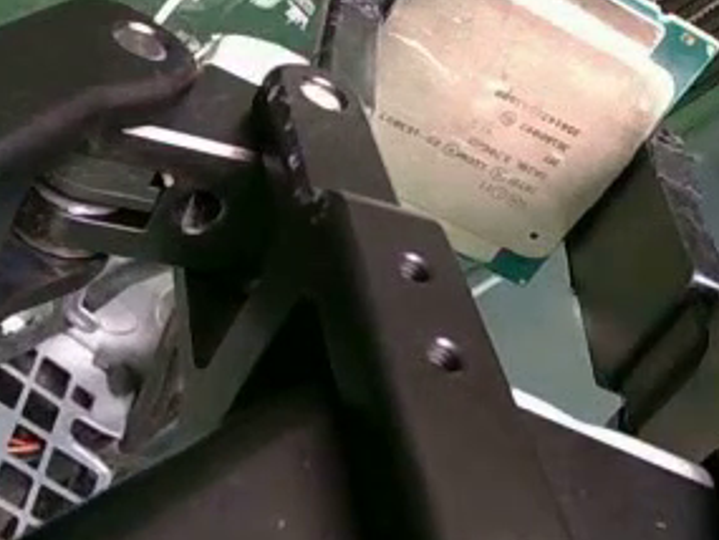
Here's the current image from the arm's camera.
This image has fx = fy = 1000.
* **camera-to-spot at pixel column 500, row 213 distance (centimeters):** 15.3
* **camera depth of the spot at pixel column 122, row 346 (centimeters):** 33.1
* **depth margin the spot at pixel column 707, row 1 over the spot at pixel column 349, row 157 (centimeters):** 12.3
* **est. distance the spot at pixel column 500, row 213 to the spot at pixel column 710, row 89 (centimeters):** 11.5
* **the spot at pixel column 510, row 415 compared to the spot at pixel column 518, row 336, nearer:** spot at pixel column 510, row 415
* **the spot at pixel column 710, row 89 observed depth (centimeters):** 24.1
